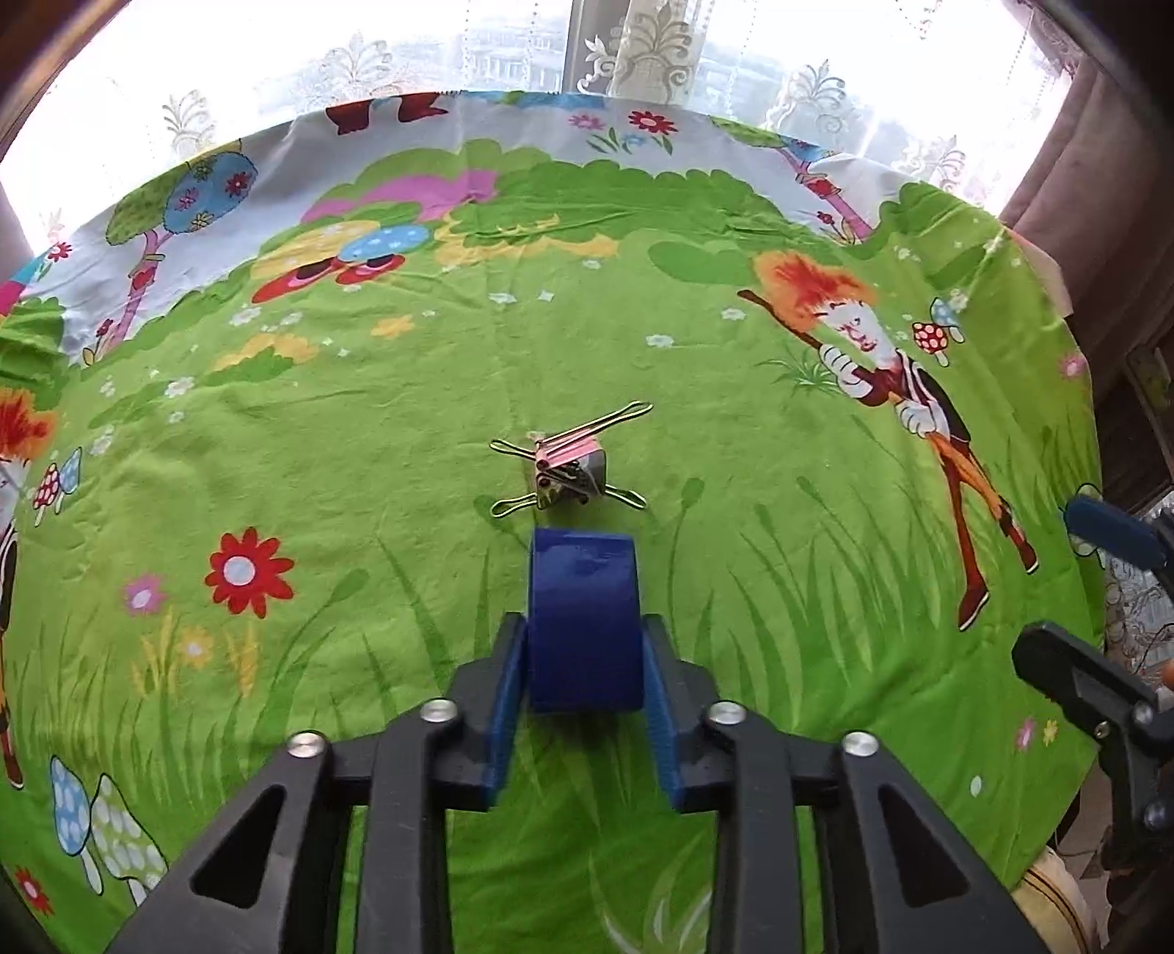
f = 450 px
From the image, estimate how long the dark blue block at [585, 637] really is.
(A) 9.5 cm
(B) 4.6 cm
(B)
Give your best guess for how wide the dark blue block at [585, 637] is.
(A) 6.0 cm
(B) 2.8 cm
(B)
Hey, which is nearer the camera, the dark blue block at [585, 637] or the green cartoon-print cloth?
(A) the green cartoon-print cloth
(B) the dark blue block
(B)
